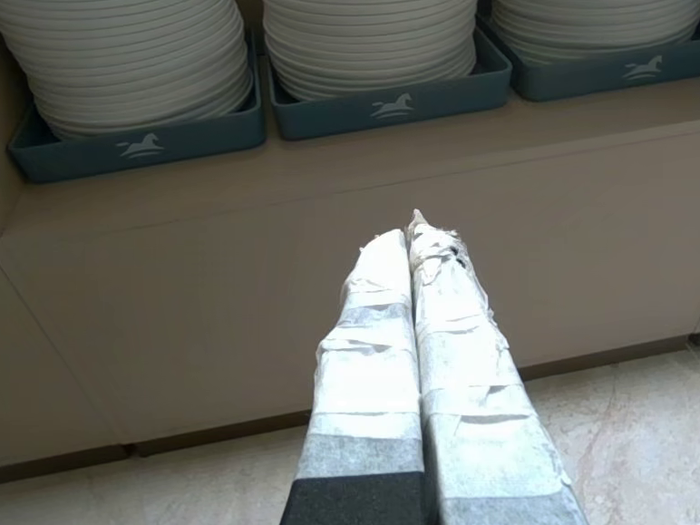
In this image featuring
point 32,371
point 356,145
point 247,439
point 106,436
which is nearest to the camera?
point 356,145

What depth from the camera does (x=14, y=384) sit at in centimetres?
67.9

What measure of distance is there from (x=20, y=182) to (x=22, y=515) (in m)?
0.46

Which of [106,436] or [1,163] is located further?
[106,436]

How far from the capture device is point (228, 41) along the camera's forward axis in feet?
2.04

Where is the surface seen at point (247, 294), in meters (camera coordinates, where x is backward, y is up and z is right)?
(-0.646, -0.036, -0.113)

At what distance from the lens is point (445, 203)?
0.61 m

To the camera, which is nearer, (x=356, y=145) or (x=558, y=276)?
(x=356, y=145)

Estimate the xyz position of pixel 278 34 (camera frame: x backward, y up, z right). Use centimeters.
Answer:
(-62.7, 24.2, -7.6)

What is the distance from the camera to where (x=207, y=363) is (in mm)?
708

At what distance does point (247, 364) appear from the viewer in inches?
28.28

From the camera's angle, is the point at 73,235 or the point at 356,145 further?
the point at 356,145

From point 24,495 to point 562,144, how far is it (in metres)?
0.82

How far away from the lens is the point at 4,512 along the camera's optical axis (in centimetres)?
78.0

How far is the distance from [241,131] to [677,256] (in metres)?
0.54

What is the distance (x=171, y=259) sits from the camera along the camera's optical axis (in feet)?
1.97

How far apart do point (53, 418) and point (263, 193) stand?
418mm

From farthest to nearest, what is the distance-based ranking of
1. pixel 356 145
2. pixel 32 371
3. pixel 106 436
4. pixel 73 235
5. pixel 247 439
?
pixel 247 439 → pixel 106 436 → pixel 32 371 → pixel 356 145 → pixel 73 235

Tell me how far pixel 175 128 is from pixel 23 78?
205 mm

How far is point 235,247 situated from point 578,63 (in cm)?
41.0

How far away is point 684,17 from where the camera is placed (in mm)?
620

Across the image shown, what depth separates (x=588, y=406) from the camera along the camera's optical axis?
803mm

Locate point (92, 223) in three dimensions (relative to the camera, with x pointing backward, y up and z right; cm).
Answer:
(-56.4, 3.7, -24.7)
